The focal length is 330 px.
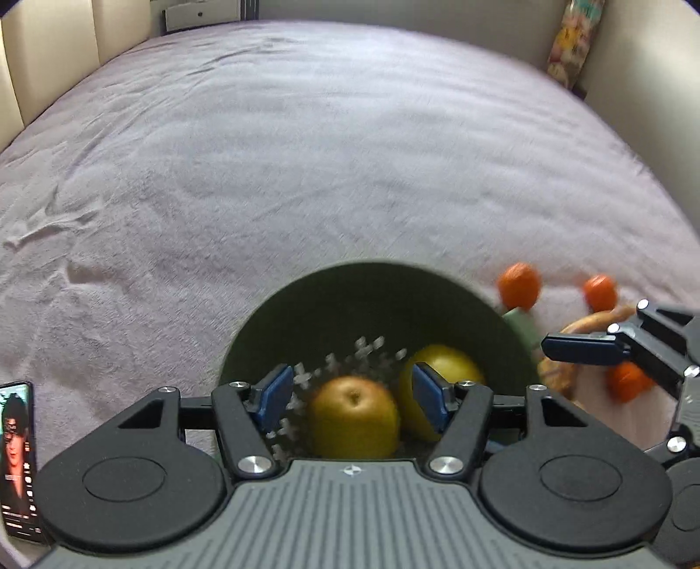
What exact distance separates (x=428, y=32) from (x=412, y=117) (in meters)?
1.766

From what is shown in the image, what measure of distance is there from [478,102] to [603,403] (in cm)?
65.7

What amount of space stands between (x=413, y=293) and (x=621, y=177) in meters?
0.748

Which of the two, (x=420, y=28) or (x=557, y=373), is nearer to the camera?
(x=557, y=373)

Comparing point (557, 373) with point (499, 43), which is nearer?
point (557, 373)

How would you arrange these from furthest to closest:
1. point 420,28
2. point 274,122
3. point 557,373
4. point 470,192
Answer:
1. point 420,28
2. point 274,122
3. point 470,192
4. point 557,373

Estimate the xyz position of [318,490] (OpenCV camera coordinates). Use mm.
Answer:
(-6, 38, 55)

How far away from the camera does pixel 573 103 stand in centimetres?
88.0

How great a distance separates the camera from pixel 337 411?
0.170 metres

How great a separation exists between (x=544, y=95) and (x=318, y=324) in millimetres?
1125

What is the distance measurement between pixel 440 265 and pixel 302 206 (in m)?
0.157

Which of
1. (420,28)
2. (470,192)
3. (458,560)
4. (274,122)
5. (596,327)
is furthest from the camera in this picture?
(420,28)

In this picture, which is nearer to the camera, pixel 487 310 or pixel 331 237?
pixel 487 310

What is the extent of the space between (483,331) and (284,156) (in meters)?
0.330

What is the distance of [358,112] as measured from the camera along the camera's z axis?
494mm

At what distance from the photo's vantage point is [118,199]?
0.327m

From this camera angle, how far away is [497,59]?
3.369ft

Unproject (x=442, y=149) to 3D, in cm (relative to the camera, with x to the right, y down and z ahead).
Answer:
(13.9, -21.9, 45.1)

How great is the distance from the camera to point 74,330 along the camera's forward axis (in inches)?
8.91

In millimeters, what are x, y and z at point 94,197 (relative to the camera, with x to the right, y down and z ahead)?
(-348, -129, 328)

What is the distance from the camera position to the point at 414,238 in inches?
13.09

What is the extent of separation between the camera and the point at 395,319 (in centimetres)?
24.0

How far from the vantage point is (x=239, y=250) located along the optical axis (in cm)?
29.9
